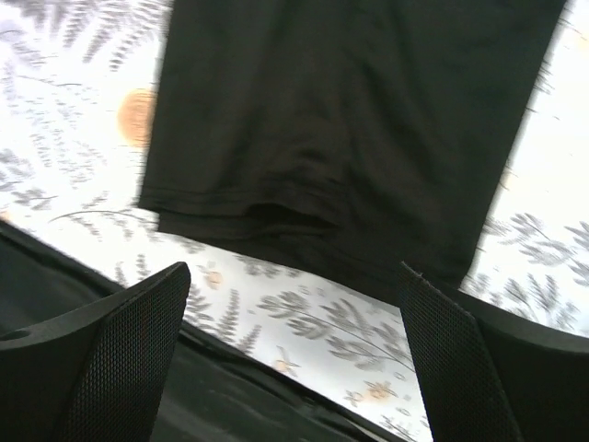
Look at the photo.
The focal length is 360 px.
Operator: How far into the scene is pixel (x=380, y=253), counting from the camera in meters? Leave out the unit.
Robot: 0.213
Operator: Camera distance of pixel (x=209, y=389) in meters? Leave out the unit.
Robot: 0.251
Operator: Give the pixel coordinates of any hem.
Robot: (x=202, y=204)
